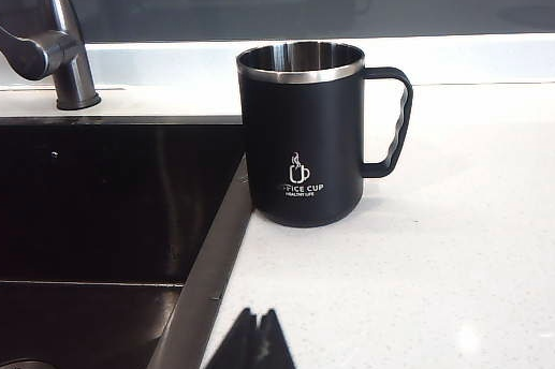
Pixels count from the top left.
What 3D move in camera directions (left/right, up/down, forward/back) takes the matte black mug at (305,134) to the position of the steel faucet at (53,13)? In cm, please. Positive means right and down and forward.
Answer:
(-27.5, -13.4, 23.5)
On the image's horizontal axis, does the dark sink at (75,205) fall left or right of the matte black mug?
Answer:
left
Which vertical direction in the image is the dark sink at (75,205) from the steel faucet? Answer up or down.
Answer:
down
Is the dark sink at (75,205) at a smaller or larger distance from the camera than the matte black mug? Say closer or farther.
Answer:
farther
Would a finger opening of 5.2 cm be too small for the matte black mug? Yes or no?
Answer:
yes
